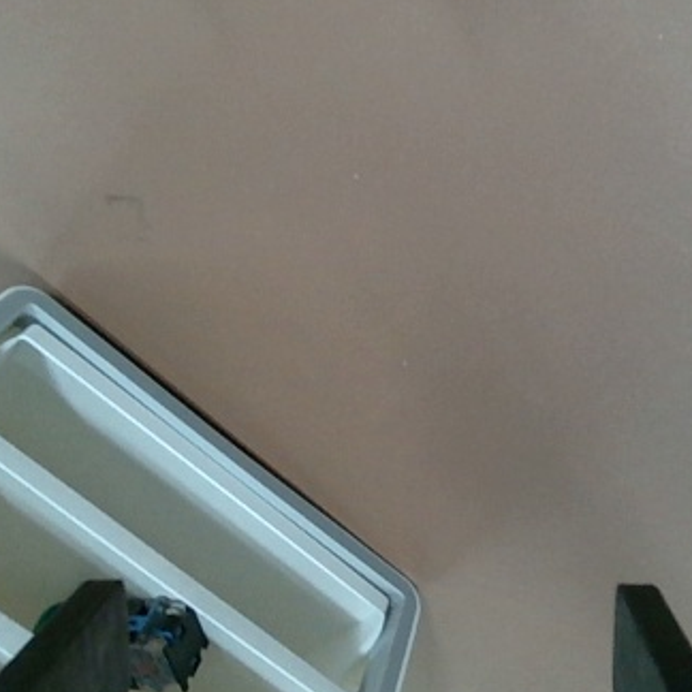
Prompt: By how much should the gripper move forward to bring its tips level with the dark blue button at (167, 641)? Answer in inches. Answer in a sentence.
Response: Looking down the gripper's axis, the fingertips are behind the dark blue button at (167, 641) by 8.5 inches.

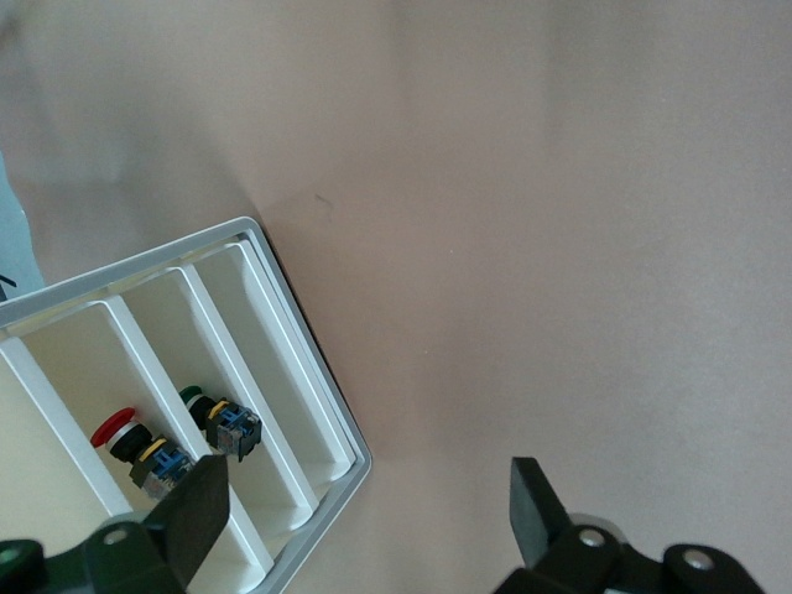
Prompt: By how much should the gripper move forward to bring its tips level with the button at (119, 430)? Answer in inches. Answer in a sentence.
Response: Looking down the gripper's axis, the fingertips are behind the button at (119, 430) by 7.8 inches.

